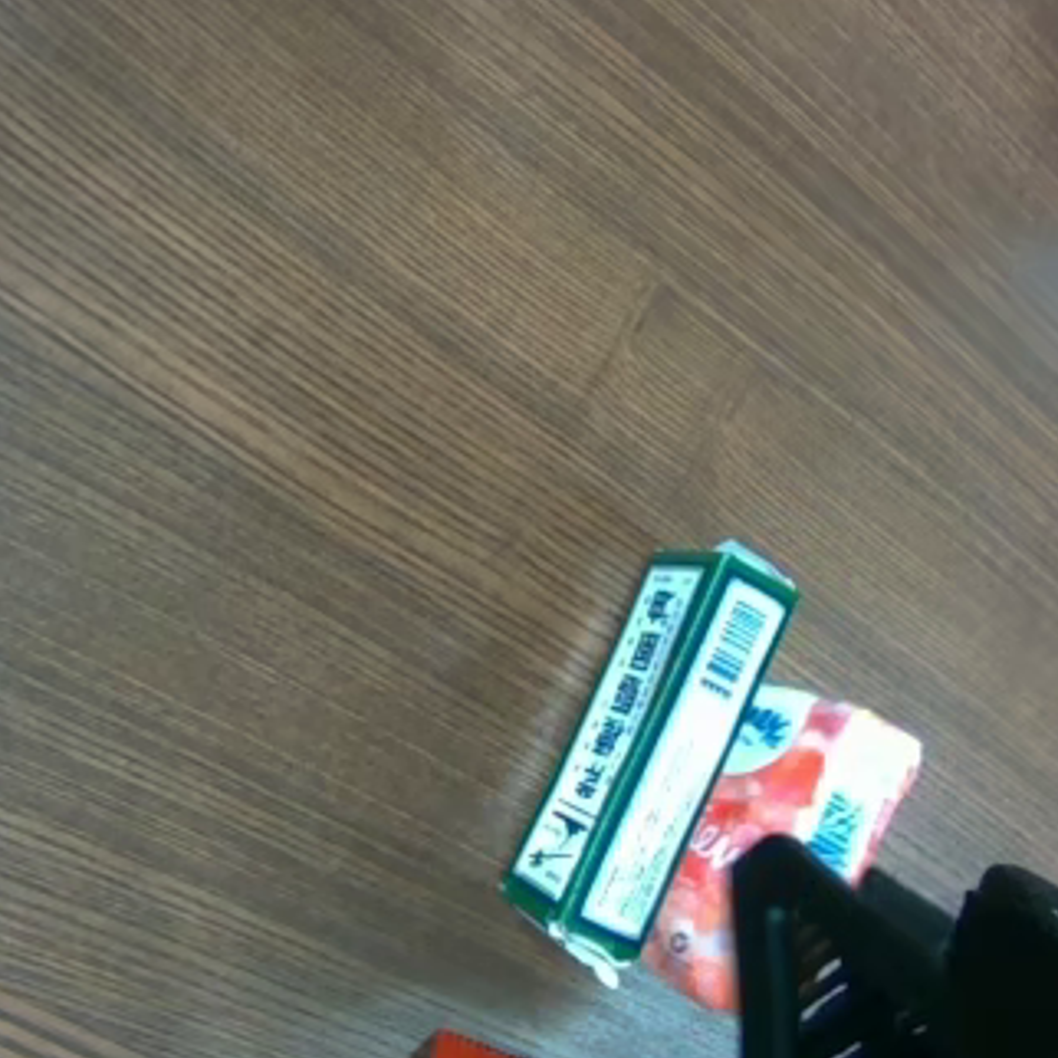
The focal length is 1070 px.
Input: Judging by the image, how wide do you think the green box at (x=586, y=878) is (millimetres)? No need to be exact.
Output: 35 millimeters
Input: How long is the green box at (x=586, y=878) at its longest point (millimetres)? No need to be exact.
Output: 98 millimeters
